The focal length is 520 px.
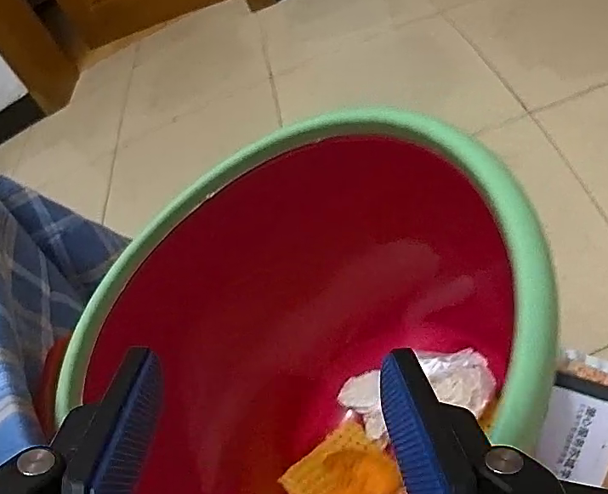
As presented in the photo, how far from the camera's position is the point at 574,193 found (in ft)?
2.679

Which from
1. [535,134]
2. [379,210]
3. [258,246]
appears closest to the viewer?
[379,210]

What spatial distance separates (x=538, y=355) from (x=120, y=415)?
132 mm

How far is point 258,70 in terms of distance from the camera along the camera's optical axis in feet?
4.677

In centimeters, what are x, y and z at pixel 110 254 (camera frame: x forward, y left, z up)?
(58.7, 22.5, -1.0)

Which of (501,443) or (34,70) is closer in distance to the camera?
(501,443)

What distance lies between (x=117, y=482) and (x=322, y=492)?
33.5 centimetres

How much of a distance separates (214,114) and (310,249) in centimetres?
110.5

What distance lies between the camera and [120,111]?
5.241 ft

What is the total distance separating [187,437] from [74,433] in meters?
0.262

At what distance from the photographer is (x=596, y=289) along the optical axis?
0.704 metres

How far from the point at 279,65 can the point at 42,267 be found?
1.098 meters

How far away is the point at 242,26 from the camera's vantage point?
5.382 ft

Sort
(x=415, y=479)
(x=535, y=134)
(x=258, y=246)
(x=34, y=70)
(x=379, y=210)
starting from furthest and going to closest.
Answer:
(x=34, y=70)
(x=535, y=134)
(x=258, y=246)
(x=379, y=210)
(x=415, y=479)

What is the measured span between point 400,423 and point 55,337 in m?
0.380

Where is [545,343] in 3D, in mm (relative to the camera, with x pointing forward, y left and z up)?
(163, -82, -33)

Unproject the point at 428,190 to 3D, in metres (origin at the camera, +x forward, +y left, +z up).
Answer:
(0.269, -0.065, 0.029)

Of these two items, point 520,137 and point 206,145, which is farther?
point 206,145

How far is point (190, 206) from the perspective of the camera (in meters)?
0.313

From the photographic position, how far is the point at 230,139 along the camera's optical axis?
1270mm

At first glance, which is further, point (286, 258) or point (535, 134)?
point (535, 134)

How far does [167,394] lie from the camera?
0.318 meters

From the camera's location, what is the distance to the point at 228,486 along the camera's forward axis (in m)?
0.353
